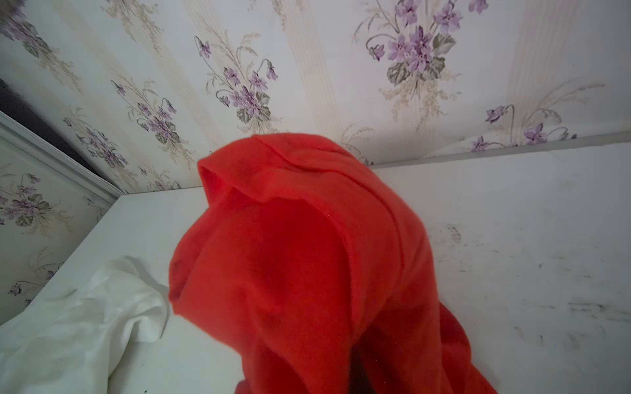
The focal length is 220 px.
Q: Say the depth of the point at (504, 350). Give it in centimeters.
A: 16.1 cm
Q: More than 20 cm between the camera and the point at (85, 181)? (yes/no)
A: Yes
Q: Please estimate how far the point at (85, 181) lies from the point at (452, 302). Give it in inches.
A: 31.2 in
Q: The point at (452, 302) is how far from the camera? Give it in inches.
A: 7.4 in
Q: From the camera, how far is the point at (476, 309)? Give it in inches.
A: 7.1 in
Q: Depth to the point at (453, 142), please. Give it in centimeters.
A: 29.7 cm
